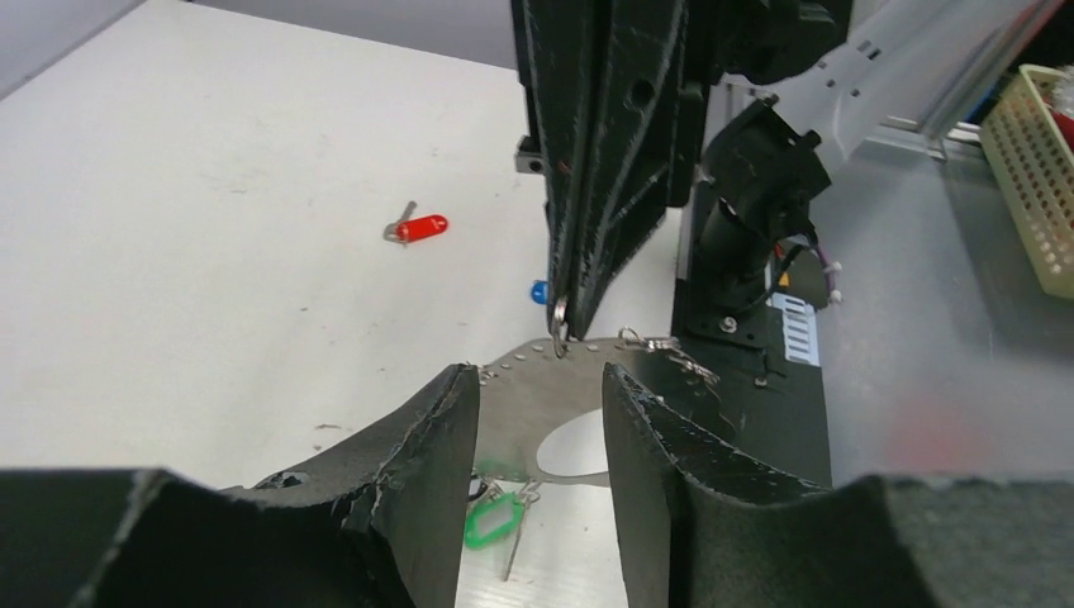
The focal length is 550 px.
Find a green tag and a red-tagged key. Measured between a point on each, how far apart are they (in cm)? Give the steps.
Green tag: pixel (494, 518), depth ≈ 35.8 cm
Red-tagged key: pixel (427, 227), depth ≈ 49.3 cm
Offset across the image ≈ 22.2 cm
Depth offset = 49.3 - 35.8 = 13.5 cm
Distance = √(offset across the image² + depth offset²) = √(22.2² + 13.5²) = 26.0 cm
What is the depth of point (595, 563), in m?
0.350
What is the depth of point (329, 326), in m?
0.434
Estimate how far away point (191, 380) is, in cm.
39.6
